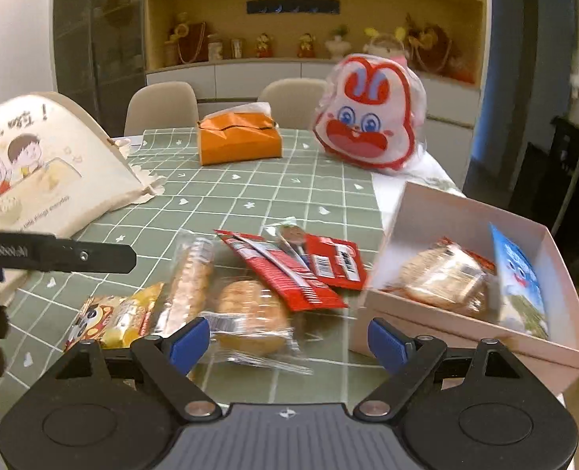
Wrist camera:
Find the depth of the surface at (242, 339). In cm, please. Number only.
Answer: 18.1
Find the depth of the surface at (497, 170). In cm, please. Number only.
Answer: 248.7
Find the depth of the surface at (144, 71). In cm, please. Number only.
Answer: 131.0
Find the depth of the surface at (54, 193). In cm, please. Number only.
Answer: 30.6
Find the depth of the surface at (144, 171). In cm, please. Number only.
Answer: 51.4
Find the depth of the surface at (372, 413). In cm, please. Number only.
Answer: 5.1
